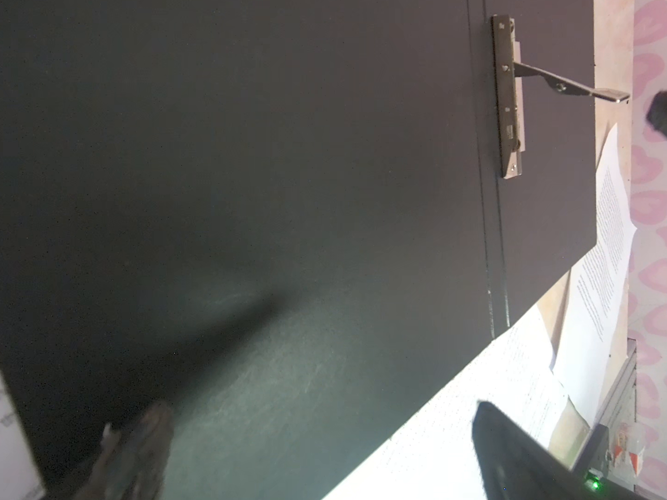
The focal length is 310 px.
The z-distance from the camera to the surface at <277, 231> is 11.8 cm.
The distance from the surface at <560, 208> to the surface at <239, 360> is 31.5 cm.
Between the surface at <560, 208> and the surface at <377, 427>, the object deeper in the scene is the surface at <560, 208>.
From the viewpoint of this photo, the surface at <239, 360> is 11.2 cm away.
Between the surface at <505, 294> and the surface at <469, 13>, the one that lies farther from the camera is the surface at <505, 294>.
